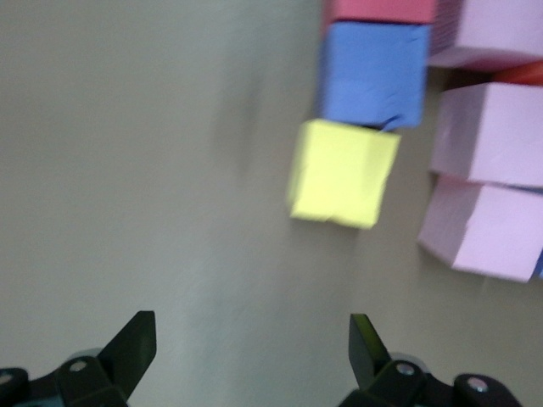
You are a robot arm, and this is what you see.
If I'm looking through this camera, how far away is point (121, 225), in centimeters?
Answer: 28.2 centimeters
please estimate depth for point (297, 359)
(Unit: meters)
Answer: 0.316 meters
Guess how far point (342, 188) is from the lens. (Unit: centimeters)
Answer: 21.1 centimeters
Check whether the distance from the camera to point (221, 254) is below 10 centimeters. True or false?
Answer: False
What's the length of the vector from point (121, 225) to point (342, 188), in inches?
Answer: 7.5 inches
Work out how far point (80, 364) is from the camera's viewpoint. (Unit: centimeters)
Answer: 10.4 centimeters
